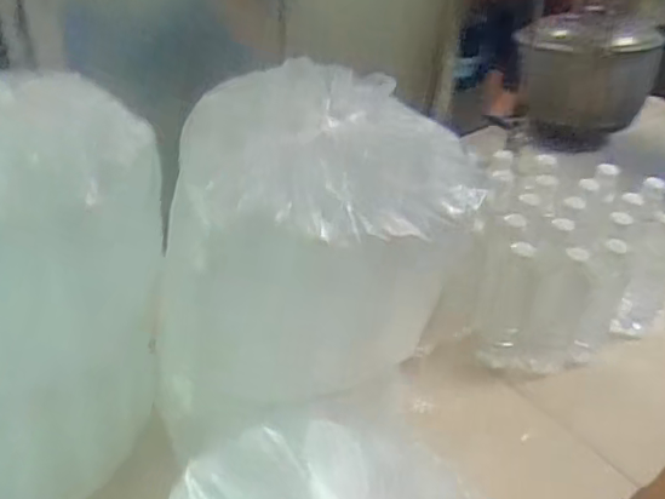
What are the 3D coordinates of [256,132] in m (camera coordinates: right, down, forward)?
(-0.060, -0.092, 0.559)

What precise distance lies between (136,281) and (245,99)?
172 mm

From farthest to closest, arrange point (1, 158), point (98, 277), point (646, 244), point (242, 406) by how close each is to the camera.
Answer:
point (646, 244) > point (242, 406) > point (98, 277) > point (1, 158)

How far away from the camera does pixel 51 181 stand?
1.698 ft

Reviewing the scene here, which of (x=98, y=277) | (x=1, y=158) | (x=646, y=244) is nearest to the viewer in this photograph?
(x=1, y=158)

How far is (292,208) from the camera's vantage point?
522 mm

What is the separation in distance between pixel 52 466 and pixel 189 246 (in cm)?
25.6

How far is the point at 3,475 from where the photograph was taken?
2.035 feet

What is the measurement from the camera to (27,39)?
0.805 metres

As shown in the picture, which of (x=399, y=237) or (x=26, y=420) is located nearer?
(x=399, y=237)

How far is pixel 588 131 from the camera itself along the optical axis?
1.381 metres

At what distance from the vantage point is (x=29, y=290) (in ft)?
1.758

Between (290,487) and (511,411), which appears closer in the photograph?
(290,487)

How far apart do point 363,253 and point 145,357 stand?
0.214m

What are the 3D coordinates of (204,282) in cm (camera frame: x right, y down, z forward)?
(-9.9, 2.6, 55.0)

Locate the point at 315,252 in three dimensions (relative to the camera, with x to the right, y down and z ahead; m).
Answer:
(-0.013, 0.002, 0.529)

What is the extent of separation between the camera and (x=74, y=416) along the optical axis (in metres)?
0.606

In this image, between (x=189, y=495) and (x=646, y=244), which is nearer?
(x=189, y=495)

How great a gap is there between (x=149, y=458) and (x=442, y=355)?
1.311 feet

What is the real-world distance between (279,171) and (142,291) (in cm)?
15.1

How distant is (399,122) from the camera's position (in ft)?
1.955

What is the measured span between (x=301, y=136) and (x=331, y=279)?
115mm

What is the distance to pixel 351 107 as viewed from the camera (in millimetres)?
592
